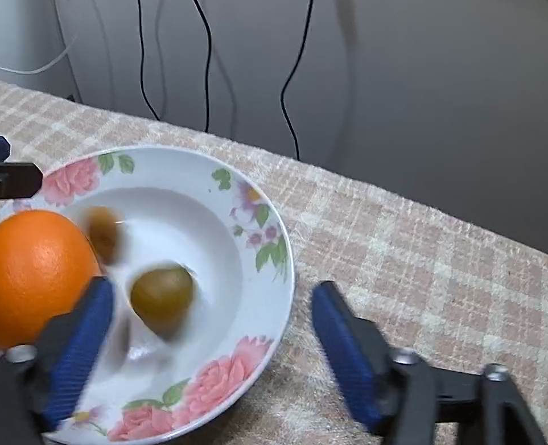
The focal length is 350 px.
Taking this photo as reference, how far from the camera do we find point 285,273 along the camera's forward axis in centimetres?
16.0

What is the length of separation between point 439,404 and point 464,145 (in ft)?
1.242

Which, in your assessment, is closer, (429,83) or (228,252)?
(228,252)

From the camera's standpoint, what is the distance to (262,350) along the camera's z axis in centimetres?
13.6

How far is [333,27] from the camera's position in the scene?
33.5cm

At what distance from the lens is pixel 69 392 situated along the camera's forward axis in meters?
0.065

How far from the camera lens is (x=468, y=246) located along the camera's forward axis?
22.0cm

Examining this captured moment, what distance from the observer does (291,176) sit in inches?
9.92

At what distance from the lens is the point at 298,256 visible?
0.682ft

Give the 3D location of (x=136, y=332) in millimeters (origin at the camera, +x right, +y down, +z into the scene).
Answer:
(-67, 57, 163)

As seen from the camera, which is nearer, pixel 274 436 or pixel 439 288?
pixel 274 436

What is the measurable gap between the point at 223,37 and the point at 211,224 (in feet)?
0.992

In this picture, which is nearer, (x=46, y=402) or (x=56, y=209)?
(x=46, y=402)

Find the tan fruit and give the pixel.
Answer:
(102, 231)

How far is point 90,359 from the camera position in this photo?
8.0 cm

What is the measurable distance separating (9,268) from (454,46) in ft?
1.315

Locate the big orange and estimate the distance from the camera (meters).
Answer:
(34,276), 0.112 meters

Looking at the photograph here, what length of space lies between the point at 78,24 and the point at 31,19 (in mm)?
86

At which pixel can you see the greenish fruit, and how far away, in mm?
[162, 296], 152 mm

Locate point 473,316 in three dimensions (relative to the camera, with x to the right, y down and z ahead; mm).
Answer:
(124, 59, 185)
